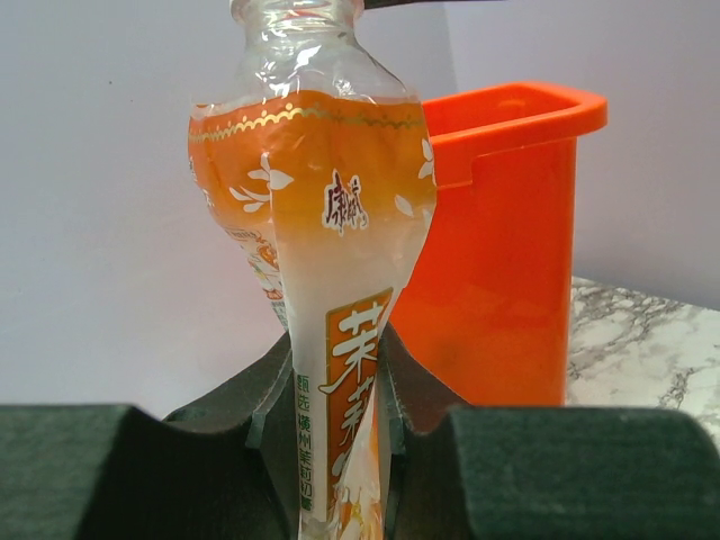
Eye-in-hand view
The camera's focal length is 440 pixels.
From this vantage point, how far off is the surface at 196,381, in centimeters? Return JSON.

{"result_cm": 73.2}

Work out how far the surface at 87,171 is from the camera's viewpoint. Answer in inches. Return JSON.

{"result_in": 22.7}

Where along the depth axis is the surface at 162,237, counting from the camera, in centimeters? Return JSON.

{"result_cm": 65.1}

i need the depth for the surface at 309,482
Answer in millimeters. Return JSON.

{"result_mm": 110}

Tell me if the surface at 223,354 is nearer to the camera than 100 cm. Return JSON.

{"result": true}

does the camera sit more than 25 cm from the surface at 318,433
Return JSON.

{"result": false}

